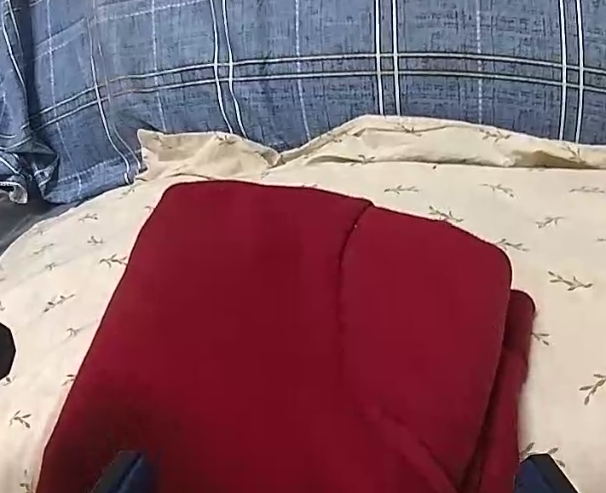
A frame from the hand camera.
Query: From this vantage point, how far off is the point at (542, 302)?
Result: Around 26.5 cm.
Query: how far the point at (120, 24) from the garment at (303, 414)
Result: Best guess: 46.6 cm.
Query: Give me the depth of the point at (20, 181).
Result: I'd say 54.2 cm.
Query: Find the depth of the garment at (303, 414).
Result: The garment at (303, 414) sits about 19.0 cm away.
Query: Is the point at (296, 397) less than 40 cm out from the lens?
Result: yes
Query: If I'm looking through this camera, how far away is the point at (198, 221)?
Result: That's 28.8 cm.
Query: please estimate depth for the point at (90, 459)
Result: Somewhere near 19.5 cm.
